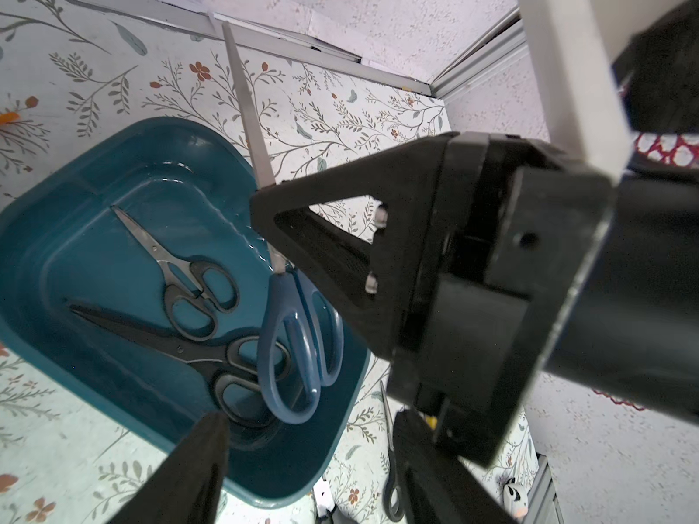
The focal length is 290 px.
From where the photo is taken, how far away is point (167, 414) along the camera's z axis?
0.189 meters

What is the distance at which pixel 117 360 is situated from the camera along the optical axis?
182 mm

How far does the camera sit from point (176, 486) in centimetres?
6.0

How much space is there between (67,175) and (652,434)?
2.687 feet

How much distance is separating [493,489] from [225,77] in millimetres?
643

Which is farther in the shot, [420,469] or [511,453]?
[511,453]

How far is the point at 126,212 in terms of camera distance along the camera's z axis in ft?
0.649

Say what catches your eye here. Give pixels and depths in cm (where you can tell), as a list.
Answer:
- blue-handled scissors (301, 336)
- box (24, 236): 14.1 cm

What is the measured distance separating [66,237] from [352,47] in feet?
1.420

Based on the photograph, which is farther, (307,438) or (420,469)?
(307,438)

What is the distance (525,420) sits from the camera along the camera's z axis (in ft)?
2.021

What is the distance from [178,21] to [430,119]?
1.278 feet

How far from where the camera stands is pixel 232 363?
0.750 ft

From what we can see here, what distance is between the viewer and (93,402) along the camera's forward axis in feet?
0.436

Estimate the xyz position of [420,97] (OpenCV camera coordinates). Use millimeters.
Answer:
(114, -257, 500)

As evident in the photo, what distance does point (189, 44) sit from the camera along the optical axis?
0.827ft

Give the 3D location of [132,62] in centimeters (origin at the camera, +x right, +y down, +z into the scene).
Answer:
(-17.6, -15.2, 21.8)

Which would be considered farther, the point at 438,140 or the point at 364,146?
the point at 364,146
